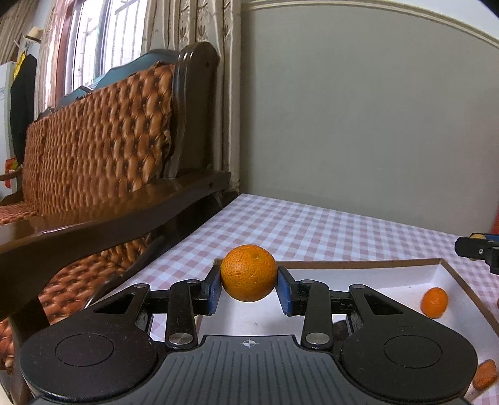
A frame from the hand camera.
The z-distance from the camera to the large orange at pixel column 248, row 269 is 129 mm.
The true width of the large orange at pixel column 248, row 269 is 33 mm.
